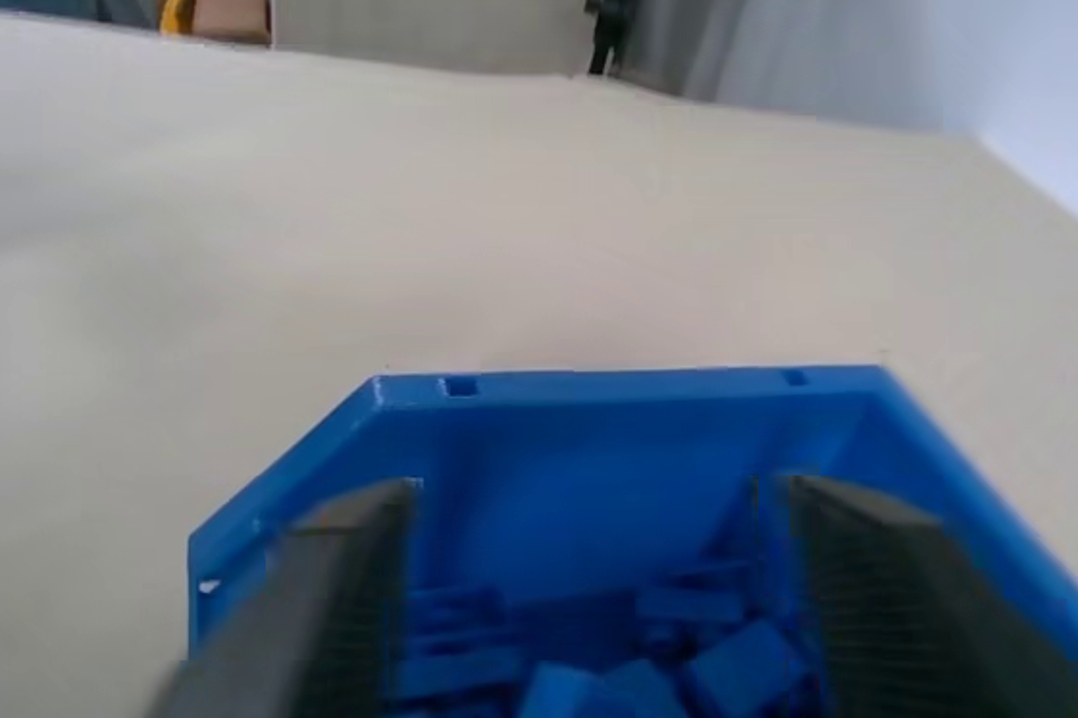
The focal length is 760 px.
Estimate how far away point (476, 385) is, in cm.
17.1
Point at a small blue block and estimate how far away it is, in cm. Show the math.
Position in the image: (751, 666)
Opposite edges: (724, 639), (766, 708)
Span in the image = sqrt((766 - 724)^2 + (708 - 639)^2) = 81 px
True span: about 2.2 cm
Distance = focal length * true span / span in the image = 760 * 2.2 / 81 = 20.6 cm
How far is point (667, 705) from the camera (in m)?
0.195
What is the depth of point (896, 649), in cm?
7.5
